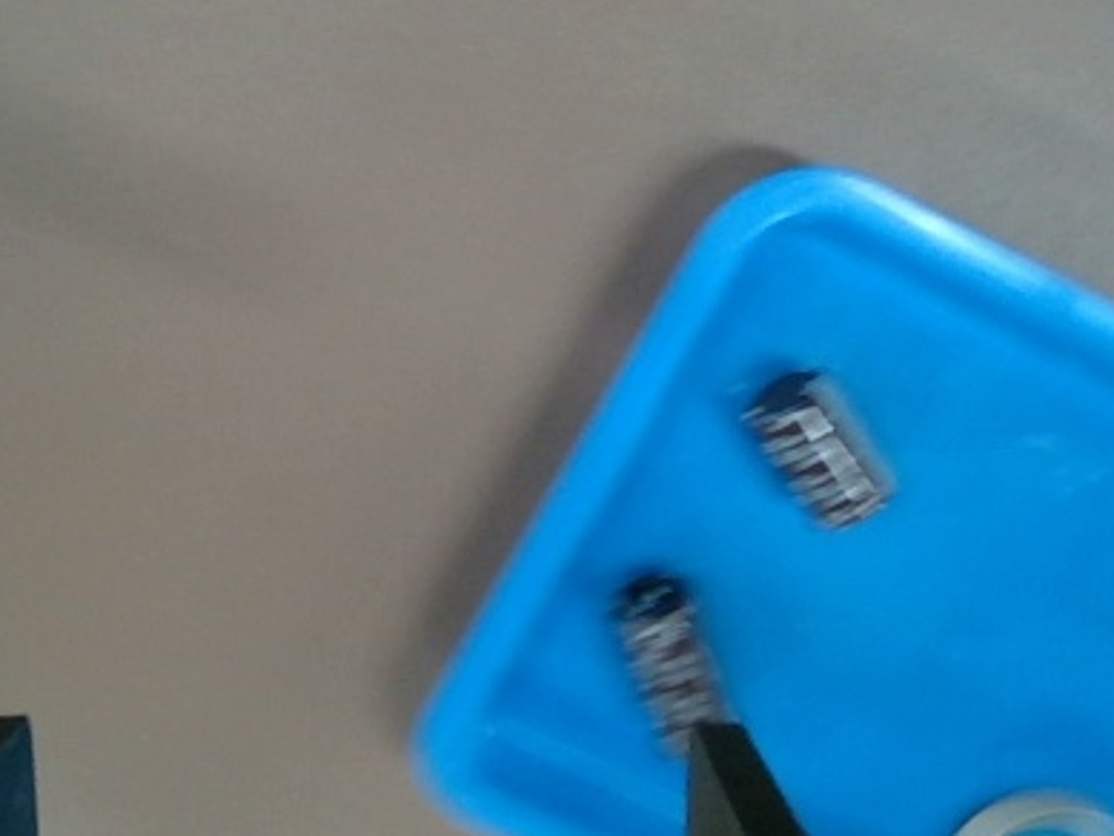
What's the camera's distance to the electrolytic capacitor at 800,419 (centimeters)? Number only.
35.2

What is the real-world size of the electrolytic capacitor at 800,419 at its longest (centimeters)? Number only.
5.2

Give me the width of the electrolytic capacitor at 800,419, please. Give it in centimeters. Number only.
2.9

